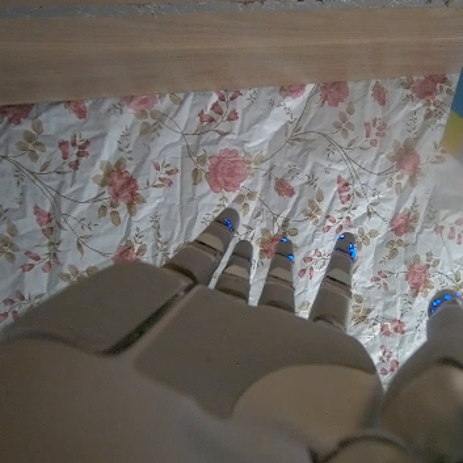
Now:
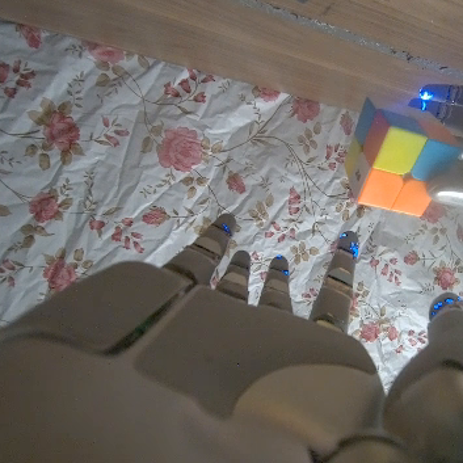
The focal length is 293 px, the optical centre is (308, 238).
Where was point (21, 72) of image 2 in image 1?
[78, 144]
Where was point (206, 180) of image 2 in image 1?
[255, 193]
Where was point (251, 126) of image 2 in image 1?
[285, 127]
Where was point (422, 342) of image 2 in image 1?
out of view
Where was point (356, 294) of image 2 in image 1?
[426, 266]
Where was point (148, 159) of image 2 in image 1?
[201, 189]
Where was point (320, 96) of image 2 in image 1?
[347, 75]
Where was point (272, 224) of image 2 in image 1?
[327, 218]
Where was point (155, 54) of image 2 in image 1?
[183, 88]
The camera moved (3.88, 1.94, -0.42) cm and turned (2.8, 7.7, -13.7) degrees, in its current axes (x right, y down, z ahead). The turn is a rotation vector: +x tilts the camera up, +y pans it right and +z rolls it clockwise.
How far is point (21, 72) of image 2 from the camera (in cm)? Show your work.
Match in image 1: (78, 144)
Lens distortion: small, but non-square pixels can throw off triangulation
Depth: about 47.6 cm
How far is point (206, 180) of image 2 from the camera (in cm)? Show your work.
Match in image 1: (255, 193)
Lens distortion: small
Without the rotation = (255, 193) rotated by (-2.8, -7.7, 13.7) degrees = (225, 190)
Parallax in x = 225 - 206 = 19 px
Pixels from centre = 225 - 308 = -83 px
Depth = (focal length * move right - pixels from centre * move ahead) / parallax = (293 * 3.88 - (-83) * (-0.42)) / 19 = (1136.84 - 34.86) / 19 = 1101.98 / 19 = 58.0 cm
